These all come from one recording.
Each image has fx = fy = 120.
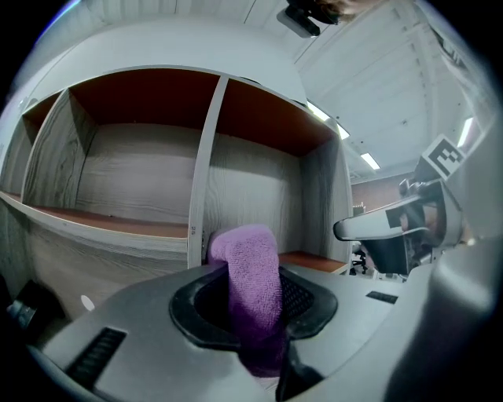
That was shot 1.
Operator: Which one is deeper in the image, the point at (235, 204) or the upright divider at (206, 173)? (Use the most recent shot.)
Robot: the point at (235, 204)
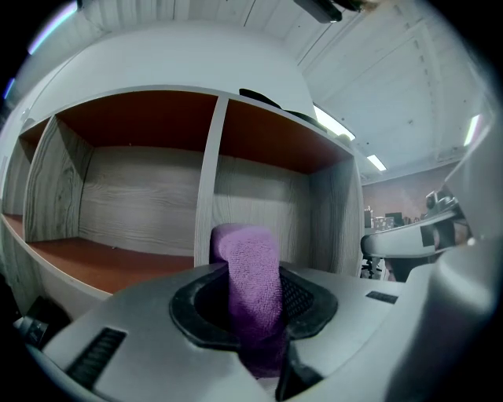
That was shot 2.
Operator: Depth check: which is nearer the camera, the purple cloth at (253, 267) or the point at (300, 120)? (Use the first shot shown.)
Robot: the purple cloth at (253, 267)
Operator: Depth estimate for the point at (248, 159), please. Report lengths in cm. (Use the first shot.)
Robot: 26.5 cm
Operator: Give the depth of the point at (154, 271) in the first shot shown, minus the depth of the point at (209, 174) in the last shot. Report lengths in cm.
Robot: 7.6 cm
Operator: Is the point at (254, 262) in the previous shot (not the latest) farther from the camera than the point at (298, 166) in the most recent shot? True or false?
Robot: false
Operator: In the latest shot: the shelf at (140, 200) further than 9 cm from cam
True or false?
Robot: true
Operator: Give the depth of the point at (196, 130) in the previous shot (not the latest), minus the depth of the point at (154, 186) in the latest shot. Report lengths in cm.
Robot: 4.2 cm
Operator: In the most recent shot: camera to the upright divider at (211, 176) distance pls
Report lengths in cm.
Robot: 9.1 cm
